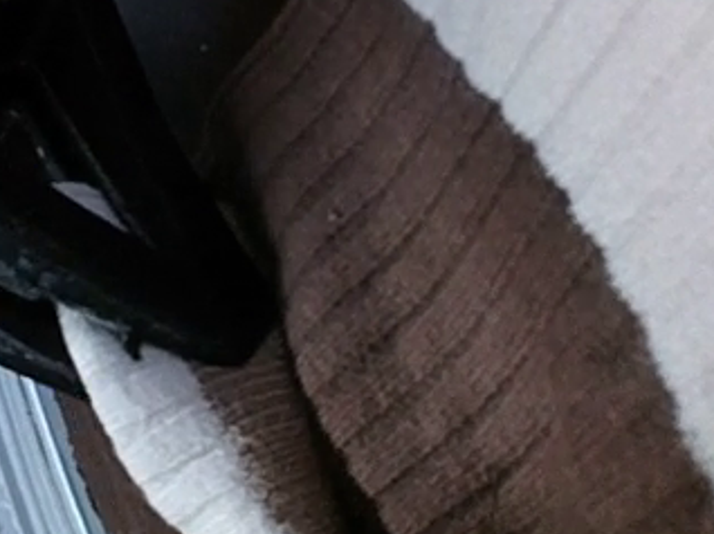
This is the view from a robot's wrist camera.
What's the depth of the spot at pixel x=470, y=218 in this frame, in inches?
3.0 inches
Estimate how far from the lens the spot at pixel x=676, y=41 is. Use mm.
59 millimetres
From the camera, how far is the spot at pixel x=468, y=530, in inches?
3.1 inches
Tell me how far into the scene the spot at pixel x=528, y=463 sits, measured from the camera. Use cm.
7.4 centimetres
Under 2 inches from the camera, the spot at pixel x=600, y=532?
No
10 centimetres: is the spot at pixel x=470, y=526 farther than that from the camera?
No
